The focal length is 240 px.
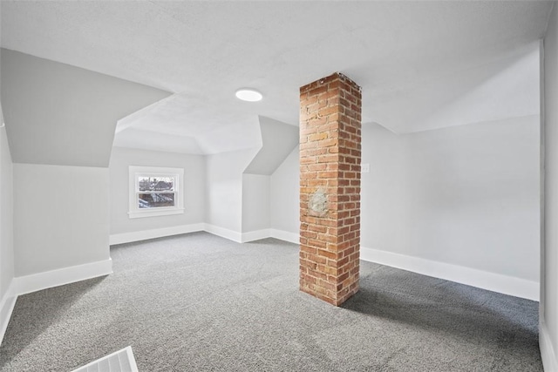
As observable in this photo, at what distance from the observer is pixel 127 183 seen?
511 centimetres

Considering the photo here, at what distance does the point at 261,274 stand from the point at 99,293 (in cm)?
185

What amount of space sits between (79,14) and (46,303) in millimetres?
2692

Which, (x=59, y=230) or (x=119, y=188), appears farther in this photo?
(x=119, y=188)

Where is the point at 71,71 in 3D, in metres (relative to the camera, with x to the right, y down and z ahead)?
(-1.95, -1.08, 2.28)

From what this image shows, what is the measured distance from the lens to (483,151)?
114 inches

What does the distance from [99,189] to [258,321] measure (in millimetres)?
2693

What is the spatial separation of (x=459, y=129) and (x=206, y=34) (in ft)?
10.2

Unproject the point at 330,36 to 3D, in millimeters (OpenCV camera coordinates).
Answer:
(374, -1100, 1779)

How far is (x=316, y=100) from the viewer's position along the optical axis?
257 centimetres

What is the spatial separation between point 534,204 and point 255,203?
4257mm

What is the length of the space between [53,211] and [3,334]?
4.56ft

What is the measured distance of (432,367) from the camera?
5.39 feet

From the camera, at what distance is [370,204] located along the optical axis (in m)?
3.94

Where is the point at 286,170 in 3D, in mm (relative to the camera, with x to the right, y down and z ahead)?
(159, -336, 5195)

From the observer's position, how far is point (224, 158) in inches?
219

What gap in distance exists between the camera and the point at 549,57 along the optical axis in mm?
1587

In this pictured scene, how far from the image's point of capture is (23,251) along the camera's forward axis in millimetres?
2723

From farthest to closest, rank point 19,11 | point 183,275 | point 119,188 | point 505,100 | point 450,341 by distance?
point 119,188
point 183,275
point 505,100
point 450,341
point 19,11

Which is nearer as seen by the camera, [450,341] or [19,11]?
[19,11]

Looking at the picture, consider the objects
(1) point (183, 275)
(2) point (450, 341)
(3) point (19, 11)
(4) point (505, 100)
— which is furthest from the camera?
(1) point (183, 275)

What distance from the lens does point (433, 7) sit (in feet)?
4.80

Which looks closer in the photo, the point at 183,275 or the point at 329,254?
the point at 329,254
